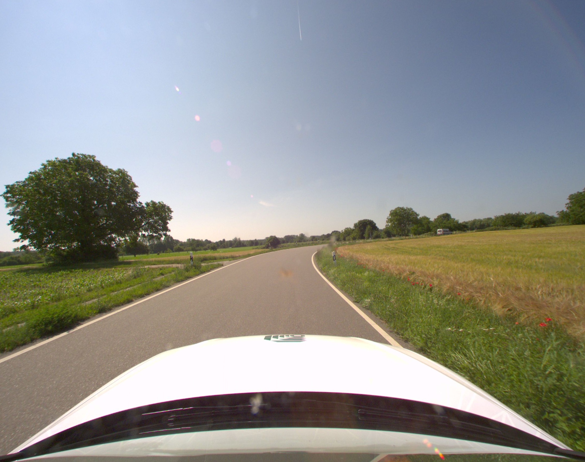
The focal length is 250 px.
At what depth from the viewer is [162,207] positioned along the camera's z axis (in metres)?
35.7

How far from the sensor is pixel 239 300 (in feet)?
22.0

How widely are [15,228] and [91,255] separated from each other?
8058 millimetres

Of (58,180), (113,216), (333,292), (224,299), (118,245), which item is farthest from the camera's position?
(118,245)

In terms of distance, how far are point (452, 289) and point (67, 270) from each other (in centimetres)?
3160

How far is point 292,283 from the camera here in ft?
29.9

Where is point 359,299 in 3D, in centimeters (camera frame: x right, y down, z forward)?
(161, 164, 603)

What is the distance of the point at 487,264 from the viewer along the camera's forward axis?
478 inches

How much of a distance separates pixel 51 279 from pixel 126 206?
15698 millimetres

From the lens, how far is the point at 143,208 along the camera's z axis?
117ft

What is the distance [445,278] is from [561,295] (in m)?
2.24

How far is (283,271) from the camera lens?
502 inches

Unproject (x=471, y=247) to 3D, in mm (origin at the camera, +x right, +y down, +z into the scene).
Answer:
(15238, 1444, 22052)

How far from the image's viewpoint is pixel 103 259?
32.7m

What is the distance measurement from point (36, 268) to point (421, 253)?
40.1 meters

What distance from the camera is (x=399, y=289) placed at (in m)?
6.80

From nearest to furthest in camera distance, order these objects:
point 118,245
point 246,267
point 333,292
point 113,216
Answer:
point 333,292
point 246,267
point 113,216
point 118,245

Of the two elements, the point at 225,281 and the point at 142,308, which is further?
the point at 225,281

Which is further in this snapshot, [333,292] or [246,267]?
[246,267]

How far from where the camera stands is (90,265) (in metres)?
27.2

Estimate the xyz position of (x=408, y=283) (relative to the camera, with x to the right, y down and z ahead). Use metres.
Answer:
(3.49, 1.57, 7.65)

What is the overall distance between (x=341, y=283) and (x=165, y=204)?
3531 centimetres

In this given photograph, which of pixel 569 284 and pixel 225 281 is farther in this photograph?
pixel 225 281
